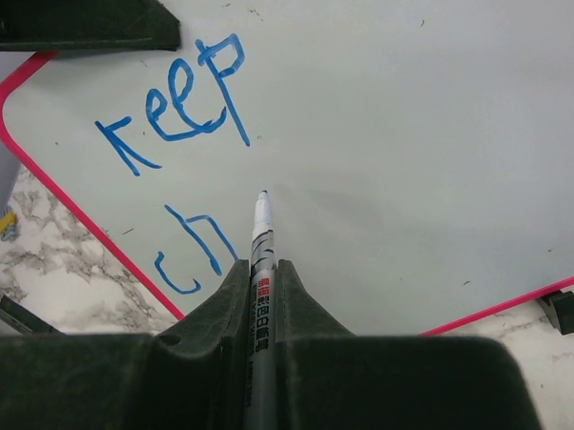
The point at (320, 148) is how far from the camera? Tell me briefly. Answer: 20.3cm, roughly.
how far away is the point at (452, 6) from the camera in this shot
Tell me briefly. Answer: Depth: 17.3cm.
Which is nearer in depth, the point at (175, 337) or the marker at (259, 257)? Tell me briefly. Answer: I'd say the point at (175, 337).
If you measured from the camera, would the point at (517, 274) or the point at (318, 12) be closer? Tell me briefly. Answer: That's the point at (318, 12).
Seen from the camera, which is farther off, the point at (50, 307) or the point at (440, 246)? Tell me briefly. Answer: That would be the point at (50, 307).
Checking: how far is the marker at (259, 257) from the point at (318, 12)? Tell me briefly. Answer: 11.8cm or so.
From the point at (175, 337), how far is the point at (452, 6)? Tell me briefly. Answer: 18.5cm
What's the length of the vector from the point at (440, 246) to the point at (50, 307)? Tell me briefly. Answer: 48.0cm
